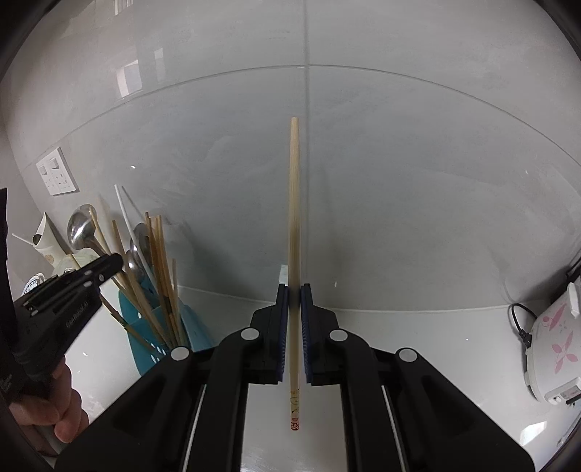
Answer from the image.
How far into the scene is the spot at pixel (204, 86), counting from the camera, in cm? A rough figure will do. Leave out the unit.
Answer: 14
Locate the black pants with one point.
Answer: Not found.
